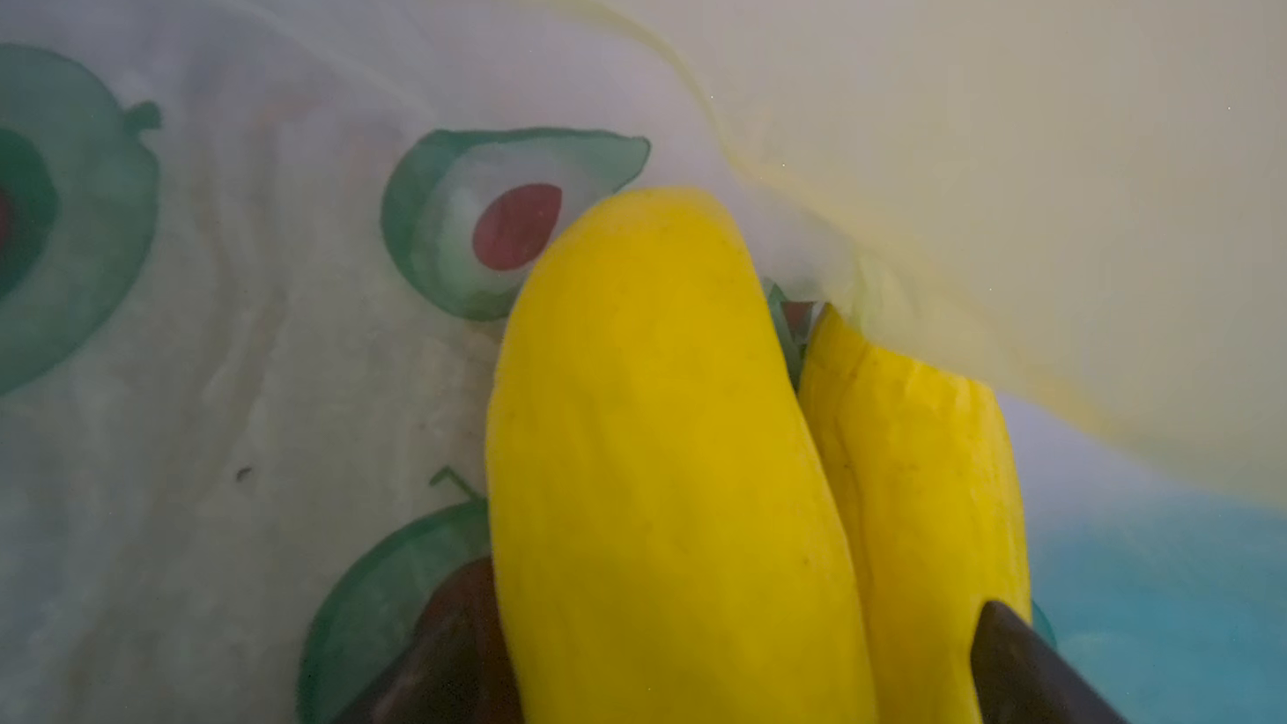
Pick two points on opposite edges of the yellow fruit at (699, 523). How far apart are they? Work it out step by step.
Real size ≈ 4.9 cm
Endpoints: (494, 554), (834, 503)
Apparent size = √((834 - 494)² + (554 - 503)²) = 344 px
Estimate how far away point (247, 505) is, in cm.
9.0
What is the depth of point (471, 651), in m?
0.093
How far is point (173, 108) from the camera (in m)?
0.096
